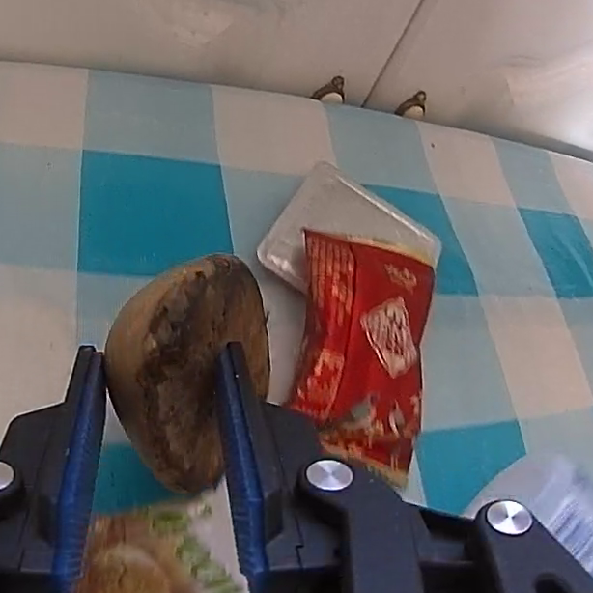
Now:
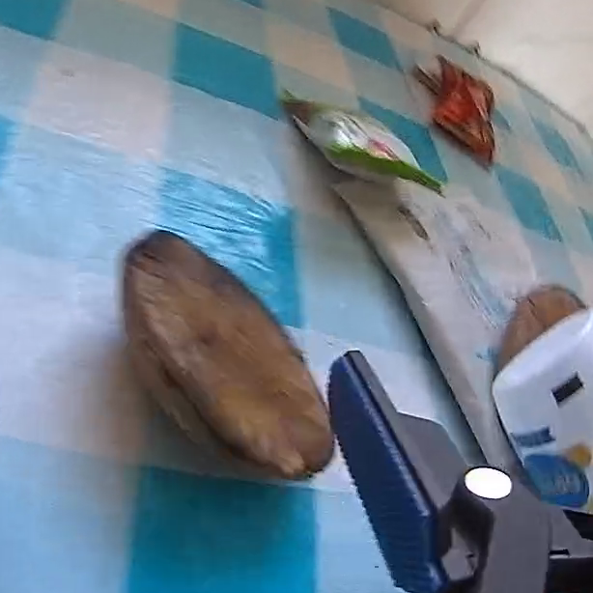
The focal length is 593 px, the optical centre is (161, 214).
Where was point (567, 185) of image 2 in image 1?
[580, 359]
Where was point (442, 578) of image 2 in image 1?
on the gripper
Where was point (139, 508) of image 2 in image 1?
out of view
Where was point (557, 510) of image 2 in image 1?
on the gripper
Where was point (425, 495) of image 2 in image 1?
on the gripper
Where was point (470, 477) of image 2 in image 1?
on the gripper
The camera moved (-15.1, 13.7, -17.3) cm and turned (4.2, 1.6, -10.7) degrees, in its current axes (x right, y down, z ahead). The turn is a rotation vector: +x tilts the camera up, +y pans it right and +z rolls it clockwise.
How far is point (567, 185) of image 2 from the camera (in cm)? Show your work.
Match in image 1: (580, 359)
Lens distortion: too large to triangulate
Depth ≈ 38.5 cm
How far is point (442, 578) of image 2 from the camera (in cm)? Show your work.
Match in image 1: it moves with the camera, so can't triangulate
Depth ≈ 5.8 cm
